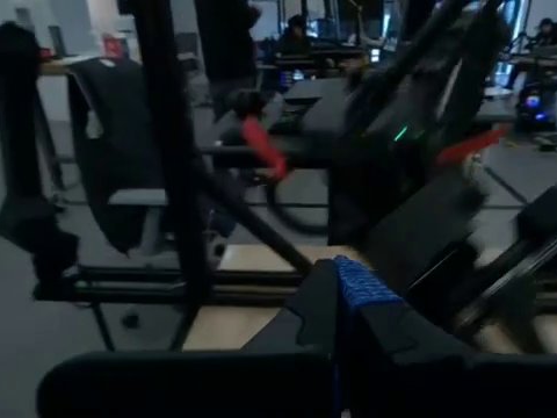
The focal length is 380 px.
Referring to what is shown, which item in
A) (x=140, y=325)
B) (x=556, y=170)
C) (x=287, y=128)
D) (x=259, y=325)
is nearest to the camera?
(x=259, y=325)

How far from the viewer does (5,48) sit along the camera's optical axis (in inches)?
20.45

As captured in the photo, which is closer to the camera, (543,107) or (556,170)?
(556,170)

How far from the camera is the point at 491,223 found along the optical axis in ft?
8.110

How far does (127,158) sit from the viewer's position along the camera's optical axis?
1.409 m

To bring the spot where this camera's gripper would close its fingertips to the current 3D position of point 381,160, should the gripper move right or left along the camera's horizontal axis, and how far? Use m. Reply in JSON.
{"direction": "right", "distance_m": 0.046}

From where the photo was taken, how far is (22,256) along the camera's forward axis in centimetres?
225.3

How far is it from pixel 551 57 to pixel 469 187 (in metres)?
5.392

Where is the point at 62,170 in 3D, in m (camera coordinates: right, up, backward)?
(-1.654, 0.297, -2.950)

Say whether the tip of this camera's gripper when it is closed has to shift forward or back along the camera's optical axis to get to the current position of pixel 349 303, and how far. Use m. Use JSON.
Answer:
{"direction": "back", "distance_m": 0.029}

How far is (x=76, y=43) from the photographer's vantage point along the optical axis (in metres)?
3.040

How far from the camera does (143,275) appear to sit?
0.662 m

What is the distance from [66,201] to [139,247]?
67.88 inches

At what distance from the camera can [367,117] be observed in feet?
0.755

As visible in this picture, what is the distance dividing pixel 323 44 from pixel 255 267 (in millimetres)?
3423

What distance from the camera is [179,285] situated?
2.040 ft

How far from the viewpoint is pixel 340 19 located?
3.702m

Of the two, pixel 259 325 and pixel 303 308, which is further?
pixel 259 325

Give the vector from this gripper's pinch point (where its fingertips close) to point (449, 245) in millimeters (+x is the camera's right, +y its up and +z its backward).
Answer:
(73, 0, -83)

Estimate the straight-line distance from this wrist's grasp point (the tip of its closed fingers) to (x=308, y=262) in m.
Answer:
0.474

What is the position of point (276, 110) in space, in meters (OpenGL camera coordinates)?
(-0.004, 0.304, -1.172)

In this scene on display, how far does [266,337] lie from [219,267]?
64.4cm

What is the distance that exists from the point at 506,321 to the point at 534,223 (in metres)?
0.058

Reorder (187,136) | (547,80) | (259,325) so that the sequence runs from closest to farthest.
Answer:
(187,136) < (259,325) < (547,80)

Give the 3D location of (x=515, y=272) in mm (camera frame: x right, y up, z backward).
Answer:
(135, -36, -206)

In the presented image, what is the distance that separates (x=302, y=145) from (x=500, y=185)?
2579 mm

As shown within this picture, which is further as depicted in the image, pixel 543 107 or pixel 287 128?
pixel 543 107
